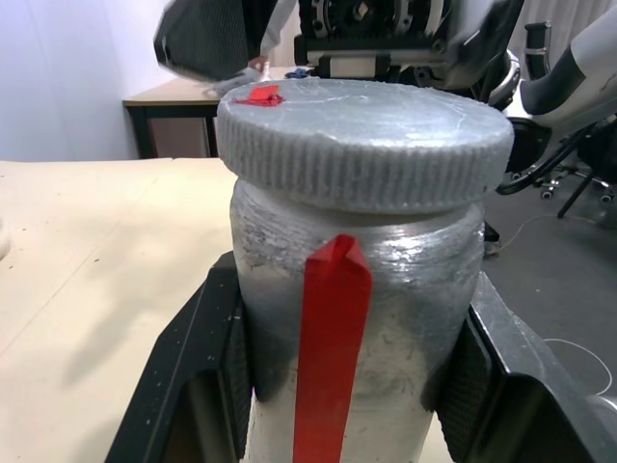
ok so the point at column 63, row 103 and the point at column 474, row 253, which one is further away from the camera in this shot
point at column 63, row 103

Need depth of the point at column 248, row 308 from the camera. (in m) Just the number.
0.067

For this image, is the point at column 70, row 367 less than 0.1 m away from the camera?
Nope

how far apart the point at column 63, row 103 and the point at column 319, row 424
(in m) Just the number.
1.183

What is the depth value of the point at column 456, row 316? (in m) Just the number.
0.063

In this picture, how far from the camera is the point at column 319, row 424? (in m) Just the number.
0.067

